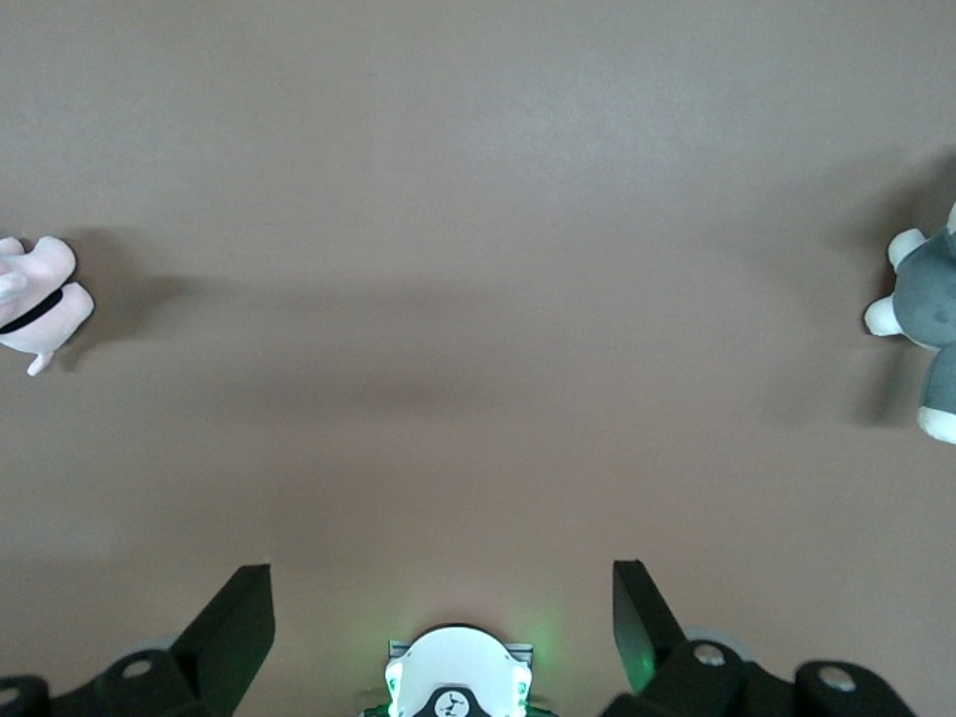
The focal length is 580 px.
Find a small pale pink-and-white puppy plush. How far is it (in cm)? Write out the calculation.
Pixel: (45, 306)
Opposite edges: (47, 236), (47, 365)
Apparent size = 365 - 236 = 129 px
Physical size ≈ 13.9 cm
Distance = focal length × physical size / apparent size = 580 × 13.9 / 129 = 62.5 cm
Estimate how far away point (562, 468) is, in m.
0.672
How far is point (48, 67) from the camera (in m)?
0.569
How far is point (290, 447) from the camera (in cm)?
67.4
